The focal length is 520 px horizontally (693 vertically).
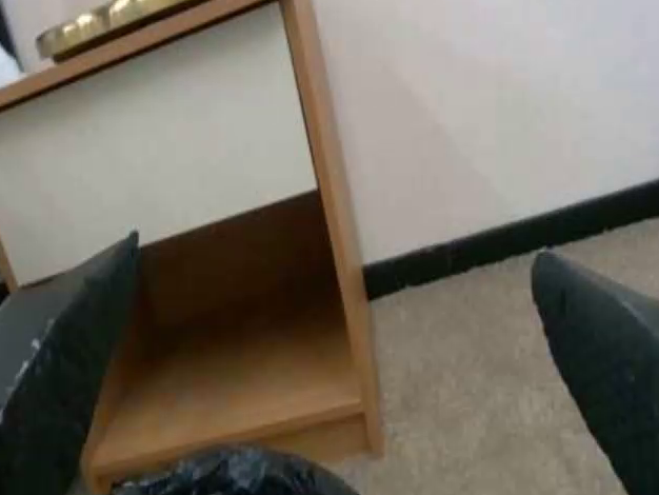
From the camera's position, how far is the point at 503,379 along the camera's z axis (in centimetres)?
69.7

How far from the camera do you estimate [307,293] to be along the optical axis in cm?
87.0

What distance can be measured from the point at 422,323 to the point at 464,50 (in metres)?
0.332

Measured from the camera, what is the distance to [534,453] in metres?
0.592

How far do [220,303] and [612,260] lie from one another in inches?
25.80

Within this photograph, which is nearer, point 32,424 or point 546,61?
point 32,424

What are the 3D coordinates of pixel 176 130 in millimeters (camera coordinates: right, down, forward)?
(-162, -92, 530)

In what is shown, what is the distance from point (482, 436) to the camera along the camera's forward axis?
24.80 inches

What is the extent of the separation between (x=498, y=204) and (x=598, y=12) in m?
0.261

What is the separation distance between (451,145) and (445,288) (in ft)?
0.601

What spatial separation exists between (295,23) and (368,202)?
1.412ft

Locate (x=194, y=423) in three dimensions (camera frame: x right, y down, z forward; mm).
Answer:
(-184, 179, 676)

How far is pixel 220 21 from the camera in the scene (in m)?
0.497

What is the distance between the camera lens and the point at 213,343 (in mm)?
826

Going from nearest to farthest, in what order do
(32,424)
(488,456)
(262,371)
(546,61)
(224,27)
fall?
(32,424) → (224,27) → (488,456) → (262,371) → (546,61)

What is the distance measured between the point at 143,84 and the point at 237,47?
0.102 metres

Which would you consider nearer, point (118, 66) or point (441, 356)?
point (118, 66)

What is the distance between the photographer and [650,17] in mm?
807

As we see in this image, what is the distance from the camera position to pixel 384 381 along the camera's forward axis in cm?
75.7

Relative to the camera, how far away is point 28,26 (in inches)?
31.86

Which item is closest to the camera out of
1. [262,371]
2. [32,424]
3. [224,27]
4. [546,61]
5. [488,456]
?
[32,424]

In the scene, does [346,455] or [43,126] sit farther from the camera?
[346,455]

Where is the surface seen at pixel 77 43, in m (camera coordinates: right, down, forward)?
(-0.273, -0.165, 0.535)
